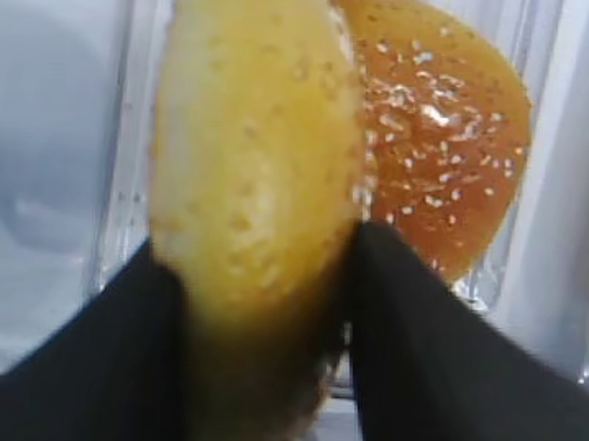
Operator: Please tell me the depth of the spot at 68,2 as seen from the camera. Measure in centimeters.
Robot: Depth: 21.8 centimetres.
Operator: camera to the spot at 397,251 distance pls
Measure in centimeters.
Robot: The depth is 10.9 centimetres.
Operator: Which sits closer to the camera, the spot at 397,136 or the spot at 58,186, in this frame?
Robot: The spot at 397,136 is closer to the camera.
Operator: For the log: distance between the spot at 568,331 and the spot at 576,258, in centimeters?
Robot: It's about 2.6 centimetres.
